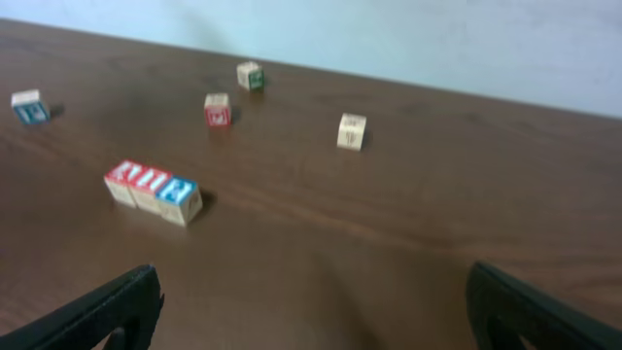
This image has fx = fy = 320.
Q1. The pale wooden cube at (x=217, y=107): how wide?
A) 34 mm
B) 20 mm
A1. A) 34 mm

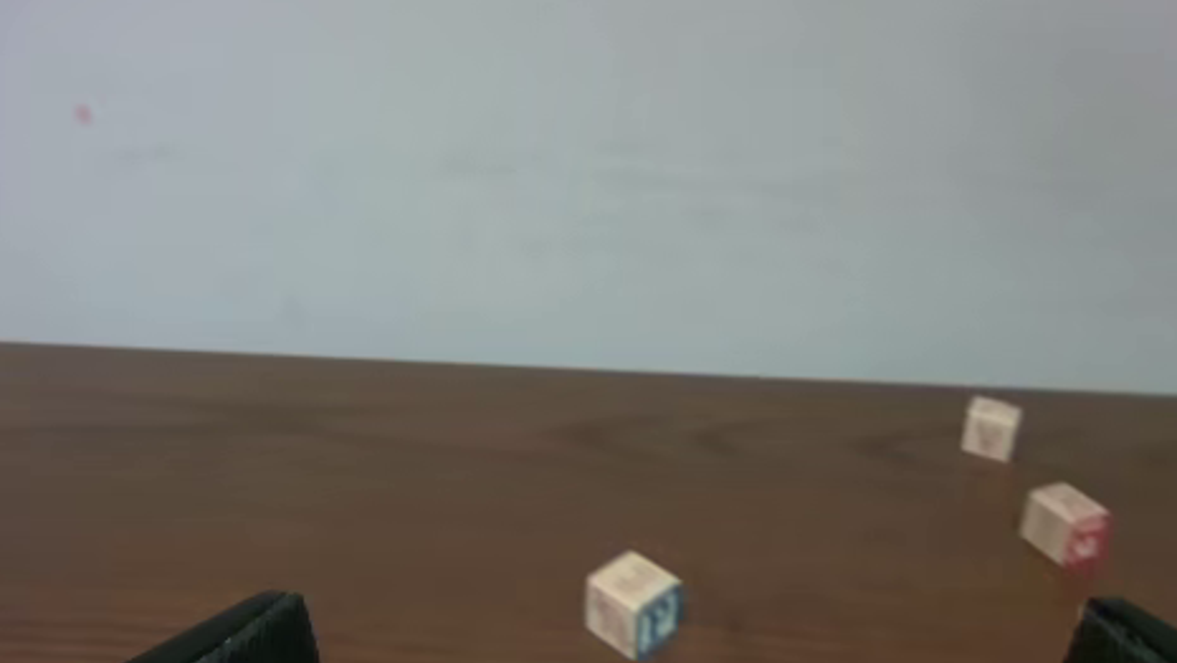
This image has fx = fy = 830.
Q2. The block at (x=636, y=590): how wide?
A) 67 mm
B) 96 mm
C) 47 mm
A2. C) 47 mm

